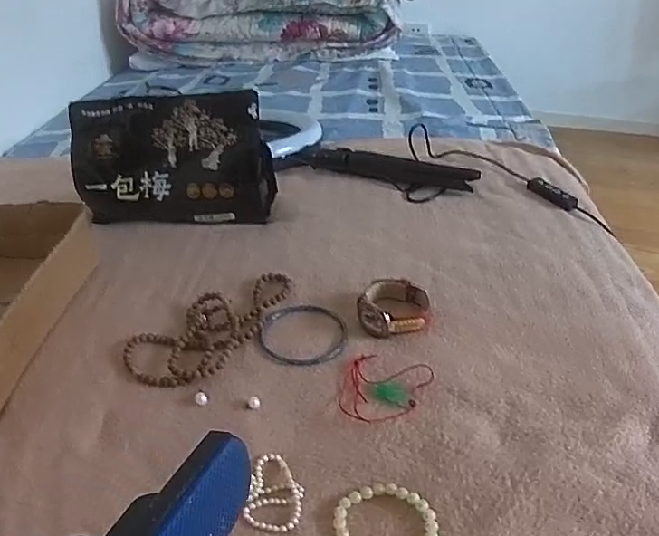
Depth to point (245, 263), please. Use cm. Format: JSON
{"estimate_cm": 54.3}
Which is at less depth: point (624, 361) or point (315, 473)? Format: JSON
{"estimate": "point (315, 473)"}
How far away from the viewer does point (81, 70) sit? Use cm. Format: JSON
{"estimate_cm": 120.0}
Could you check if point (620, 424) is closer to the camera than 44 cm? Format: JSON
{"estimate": true}
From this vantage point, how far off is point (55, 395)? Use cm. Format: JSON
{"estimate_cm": 39.9}
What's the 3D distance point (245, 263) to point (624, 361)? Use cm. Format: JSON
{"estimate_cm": 35.6}
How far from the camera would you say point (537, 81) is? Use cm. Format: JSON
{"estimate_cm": 176.0}
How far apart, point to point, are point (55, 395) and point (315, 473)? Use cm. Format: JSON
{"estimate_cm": 22.1}
